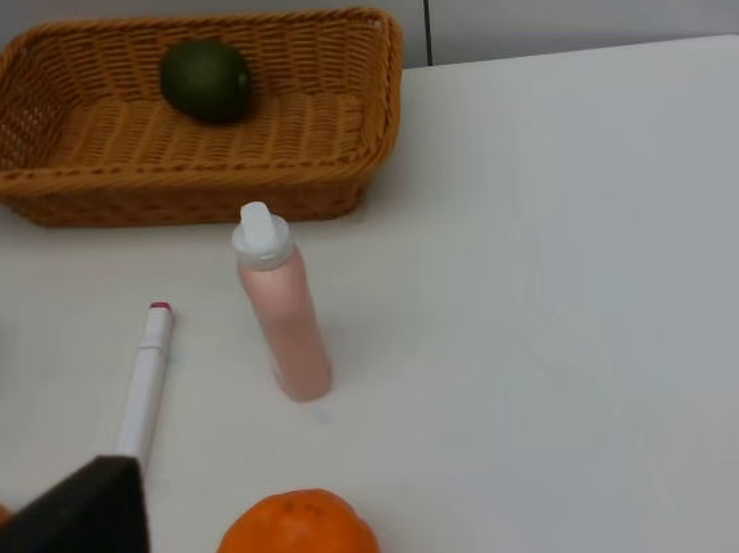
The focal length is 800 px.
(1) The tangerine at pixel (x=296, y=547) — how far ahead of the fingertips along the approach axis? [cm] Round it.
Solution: Approximately 17cm.
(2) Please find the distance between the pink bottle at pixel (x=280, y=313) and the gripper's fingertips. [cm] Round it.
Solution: Approximately 27cm.
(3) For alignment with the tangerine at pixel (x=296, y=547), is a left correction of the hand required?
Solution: Yes.
